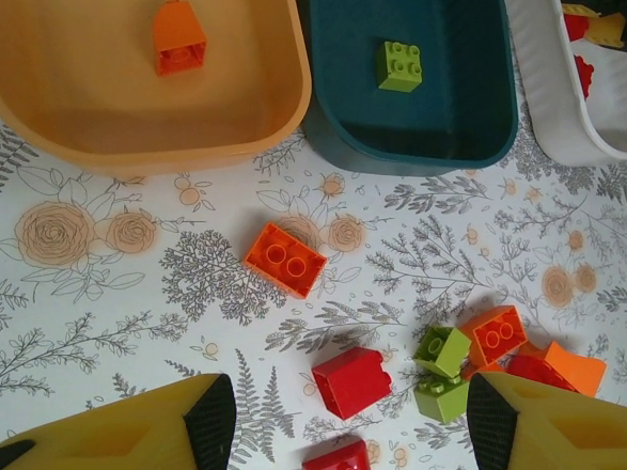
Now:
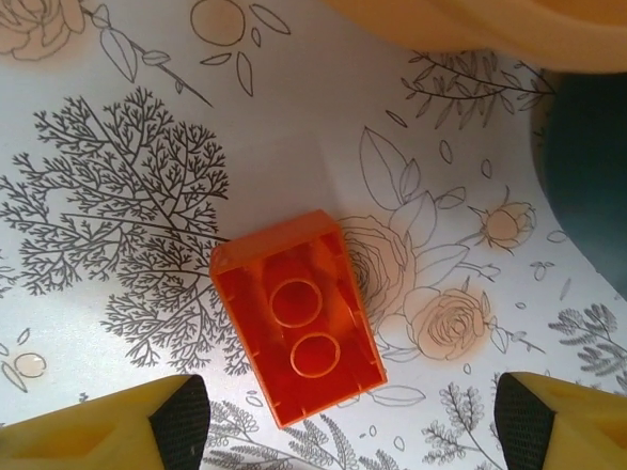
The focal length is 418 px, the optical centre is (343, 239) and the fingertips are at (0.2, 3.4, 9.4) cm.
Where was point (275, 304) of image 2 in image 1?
[269, 257]
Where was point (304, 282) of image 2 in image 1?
[275, 247]
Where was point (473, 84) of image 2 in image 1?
[279, 152]
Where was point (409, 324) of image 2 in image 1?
[328, 244]
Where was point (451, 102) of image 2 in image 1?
[276, 163]
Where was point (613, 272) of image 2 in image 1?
[391, 170]
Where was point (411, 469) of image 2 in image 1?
[384, 301]
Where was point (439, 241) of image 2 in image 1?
[313, 208]
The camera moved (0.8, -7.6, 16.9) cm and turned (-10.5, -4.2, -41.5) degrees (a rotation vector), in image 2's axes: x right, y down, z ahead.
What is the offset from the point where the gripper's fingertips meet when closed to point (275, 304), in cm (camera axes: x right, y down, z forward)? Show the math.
In image 1: (269, 257)
Lens distortion: small
Without the rotation = (269, 257) rotated by (10.5, 4.2, 41.5) degrees = (330, 143)
Shift in y = 143 - 304 = -161 px
Pixels from centre = 143 - 239 = -96 px
Depth = (focal length × move down - pixels from centre × move ahead) / shift = (418 × (-7.6) - (-96) × 16.9) / (-161) = (-3176.8 - (-1622.4)) / (-161) = -1554.4 / (-161) = 9.7 cm
Right of the camera = (x - centre x) × depth / focal length = (275 - 343) × 9.7 / 418 = -1.6 cm
Down from the camera = (y - centre y) × depth / focal length = (304 - 239) × 9.7 / 418 = 1.5 cm
Offset = (right, down, depth) - fingertips = (-1.6, 1.5, 9.7) - (0.2, 3.4, 9.4) = (-1.8, -1.9, 0.3) cm
Would closing now pinch that exact spot? maybe
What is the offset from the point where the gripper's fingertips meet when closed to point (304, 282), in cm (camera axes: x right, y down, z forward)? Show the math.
In image 1: (275, 247)
Lens distortion: small
Without the rotation = (275, 247) rotated by (10.5, 4.2, 41.5) degrees = (341, 139)
Shift in y = 139 - 282 = -143 px
Pixels from centre = 139 - 239 = -100 px
Depth = (focal length × move down - pixels from centre × move ahead) / shift = (418 × (-7.6) - (-100) × 16.9) / (-143) = (-3176.8 - (-1690)) / (-143) = -1486.8 / (-143) = 10.4 cm
Right of the camera = (x - centre x) × depth / focal length = (304 - 343) × 10.4 / 418 = -1.0 cm
Down from the camera = (y - centre y) × depth / focal length = (282 - 239) × 10.4 / 418 = 1.1 cm
Offset = (right, down, depth) - fingertips = (-1.0, 1.1, 10.4) - (0.2, 3.4, 9.4) = (-1.2, -2.3, 1.0) cm
Would closing now pinch that exact spot? no
